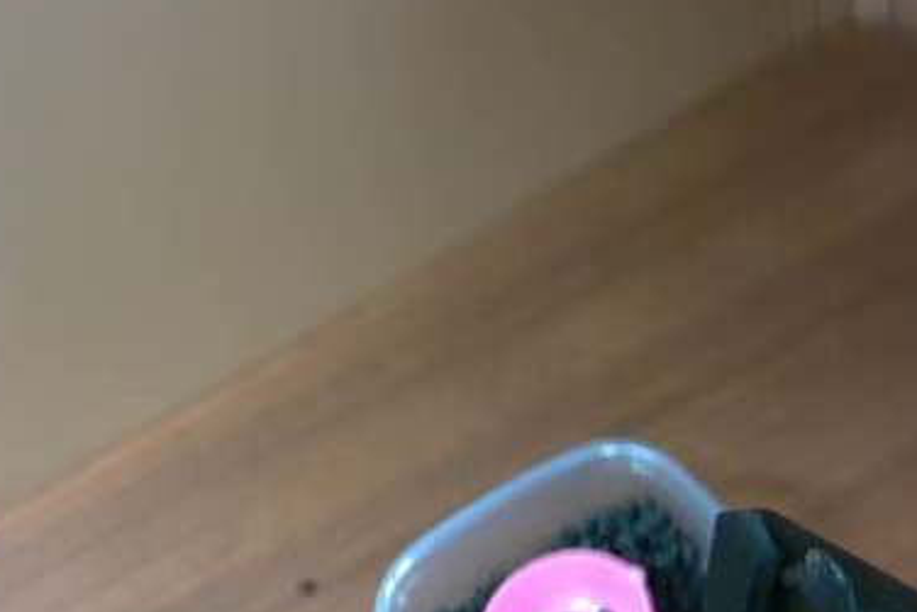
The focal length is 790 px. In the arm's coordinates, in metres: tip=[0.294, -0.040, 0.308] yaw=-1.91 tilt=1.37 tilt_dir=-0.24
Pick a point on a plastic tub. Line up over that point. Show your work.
Plastic tub: at (608, 474)
Spot straight below the gripper: below the image
Error right in the image ≈ 0.018 m
Error up in the image ≈ 0.183 m
Image right, in the arm's axes = (cos(yaw), sin(yaw)) = (cos(-1.91), sin(-1.91)) = (-0.333, -0.943)
Image up, in the arm's axes = (-sin(yaw), cos(yaw)) = (0.943, -0.333)
Move = error right × image right + error up × image up = 0.018 × (-0.333, -0.943) + 0.183 × (0.943, -0.333) = (0.167, -0.078) m
Goal = tip + move = (0.294, -0.040) + (0.167, -0.078) = (0.461, -0.118) m
Distance to move = √(0.167² + (-0.078)²) = 0.184 m
Lined up before the move (within 0.02 m)? 0.184 ≥ 0.02, so no
